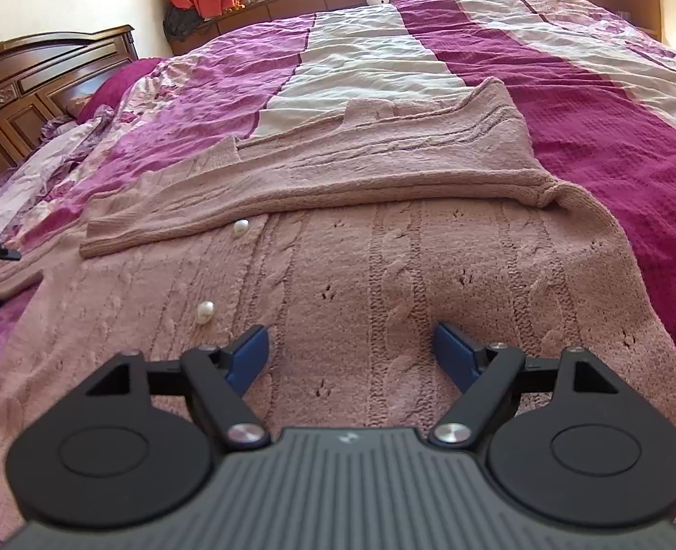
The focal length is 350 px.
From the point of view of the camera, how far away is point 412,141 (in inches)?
10.24

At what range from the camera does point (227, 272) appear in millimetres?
198

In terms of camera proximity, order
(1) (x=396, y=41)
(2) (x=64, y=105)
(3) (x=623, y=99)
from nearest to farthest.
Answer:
1. (3) (x=623, y=99)
2. (1) (x=396, y=41)
3. (2) (x=64, y=105)

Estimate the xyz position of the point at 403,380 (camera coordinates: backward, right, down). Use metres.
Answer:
(-0.135, 0.026, 0.042)

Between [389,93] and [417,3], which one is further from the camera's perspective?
[417,3]

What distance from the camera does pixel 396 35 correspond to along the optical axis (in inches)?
29.20

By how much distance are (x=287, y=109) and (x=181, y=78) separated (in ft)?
2.789

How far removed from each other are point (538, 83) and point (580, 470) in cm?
41.3

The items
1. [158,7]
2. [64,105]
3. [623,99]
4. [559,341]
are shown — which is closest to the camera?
[559,341]

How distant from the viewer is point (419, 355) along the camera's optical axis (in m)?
0.140

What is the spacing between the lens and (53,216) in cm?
42.5

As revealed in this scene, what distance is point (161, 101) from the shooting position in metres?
0.890

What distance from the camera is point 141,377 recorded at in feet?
0.244

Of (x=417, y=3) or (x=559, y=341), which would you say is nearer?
(x=559, y=341)

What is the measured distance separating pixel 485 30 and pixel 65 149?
1111 millimetres

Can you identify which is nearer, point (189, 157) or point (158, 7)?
point (189, 157)

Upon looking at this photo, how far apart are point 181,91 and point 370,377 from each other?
3.596 ft

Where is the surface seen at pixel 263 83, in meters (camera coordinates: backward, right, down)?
(-0.659, -0.161, -0.402)

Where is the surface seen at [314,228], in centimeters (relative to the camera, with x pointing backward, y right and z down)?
(-20.8, -1.4, -2.7)

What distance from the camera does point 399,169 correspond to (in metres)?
0.232

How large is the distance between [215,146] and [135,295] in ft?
0.785

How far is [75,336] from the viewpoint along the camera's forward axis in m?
0.206

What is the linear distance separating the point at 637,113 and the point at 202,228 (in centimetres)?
41.8
